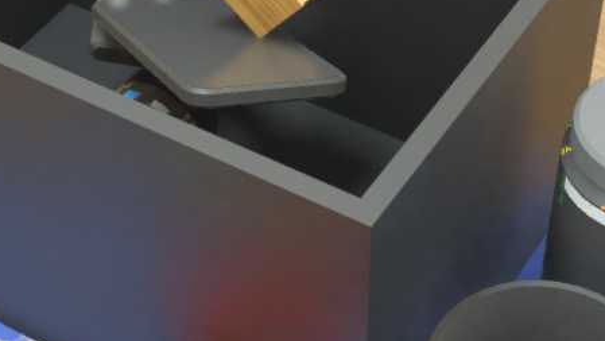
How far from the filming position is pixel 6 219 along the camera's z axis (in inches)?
25.47

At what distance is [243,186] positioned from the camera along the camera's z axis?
1.785 ft

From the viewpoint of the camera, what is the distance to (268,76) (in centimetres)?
63.3

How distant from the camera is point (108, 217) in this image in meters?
0.604

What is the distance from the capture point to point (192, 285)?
60.2cm

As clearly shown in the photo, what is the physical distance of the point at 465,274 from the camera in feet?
2.118

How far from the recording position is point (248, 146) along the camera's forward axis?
30.80 inches

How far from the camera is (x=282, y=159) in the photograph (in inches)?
30.54
